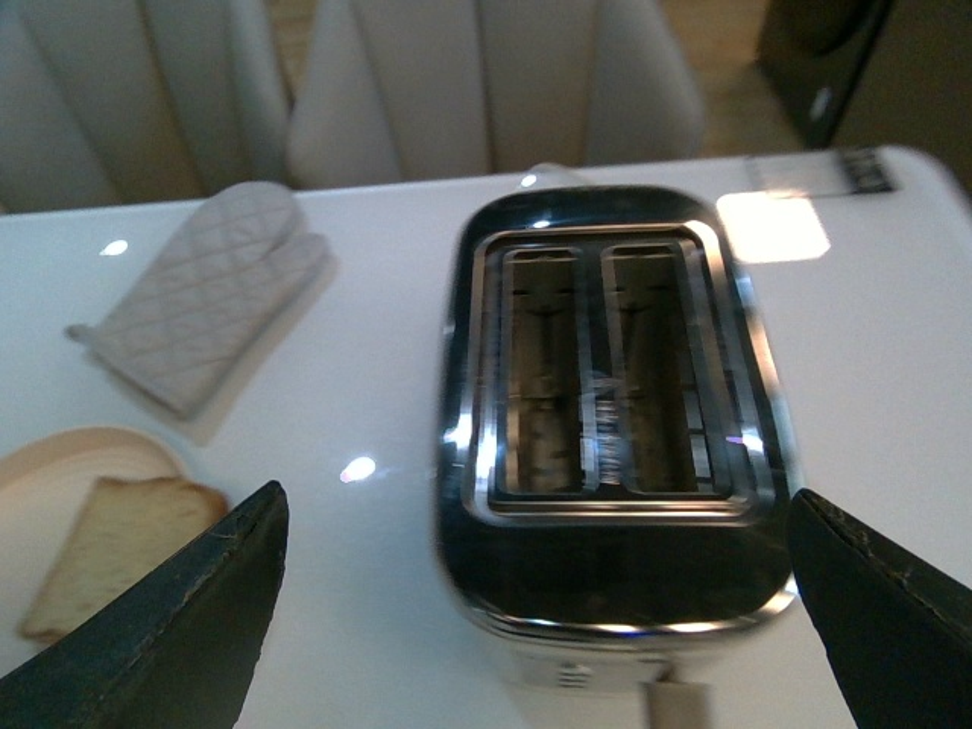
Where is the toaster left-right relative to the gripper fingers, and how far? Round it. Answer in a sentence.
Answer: The lateral move that lines the hand up with the toaster is 4 cm to the right.
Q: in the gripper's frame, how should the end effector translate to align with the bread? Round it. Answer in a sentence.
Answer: The gripper is lined up with the bread once it moves 25 cm to the left and 23 cm down.
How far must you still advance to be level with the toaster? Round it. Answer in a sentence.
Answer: Depth-wise, along the approach, the toaster lies in front of the fingers by 12 cm.
